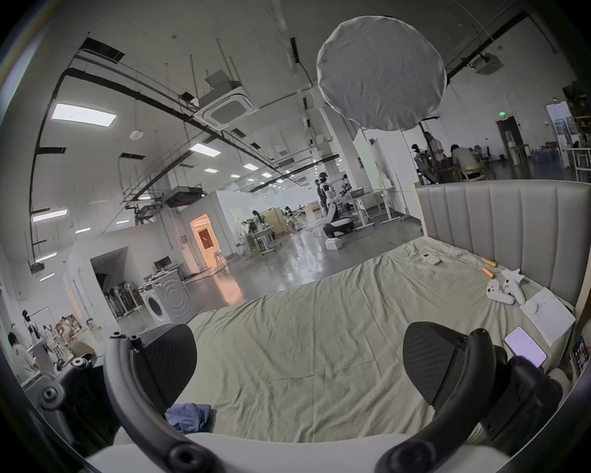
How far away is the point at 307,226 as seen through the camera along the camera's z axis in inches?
289.50

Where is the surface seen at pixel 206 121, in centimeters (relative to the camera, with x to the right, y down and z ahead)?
(-173.1, -221.2, 285.0)

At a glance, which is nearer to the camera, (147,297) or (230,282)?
(147,297)

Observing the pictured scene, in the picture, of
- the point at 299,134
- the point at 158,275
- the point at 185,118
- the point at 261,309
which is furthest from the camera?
the point at 299,134

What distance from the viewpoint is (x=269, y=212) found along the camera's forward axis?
763.3cm

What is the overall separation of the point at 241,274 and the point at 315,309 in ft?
12.944

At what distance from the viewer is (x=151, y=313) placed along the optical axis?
2272 mm

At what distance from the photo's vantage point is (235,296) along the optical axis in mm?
3053

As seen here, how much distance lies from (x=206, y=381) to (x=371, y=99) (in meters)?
1.770

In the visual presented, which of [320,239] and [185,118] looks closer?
[185,118]

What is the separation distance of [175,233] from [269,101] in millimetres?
6497

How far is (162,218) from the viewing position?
6.834m

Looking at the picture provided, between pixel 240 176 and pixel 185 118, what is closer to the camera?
pixel 185 118

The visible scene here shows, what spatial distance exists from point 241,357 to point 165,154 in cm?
770.8

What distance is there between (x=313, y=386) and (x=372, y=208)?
563.3 centimetres

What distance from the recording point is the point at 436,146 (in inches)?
122.49

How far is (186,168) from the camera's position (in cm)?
693.9

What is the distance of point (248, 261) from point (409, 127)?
5548mm

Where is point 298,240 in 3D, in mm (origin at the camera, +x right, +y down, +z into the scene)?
(82, 128, 5814)

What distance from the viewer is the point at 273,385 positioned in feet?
1.595

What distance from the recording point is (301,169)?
7.420 metres

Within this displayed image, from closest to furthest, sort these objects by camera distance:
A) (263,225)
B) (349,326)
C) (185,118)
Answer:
(349,326) < (185,118) < (263,225)

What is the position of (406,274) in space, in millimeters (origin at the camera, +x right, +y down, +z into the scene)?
(558, 191, 807)
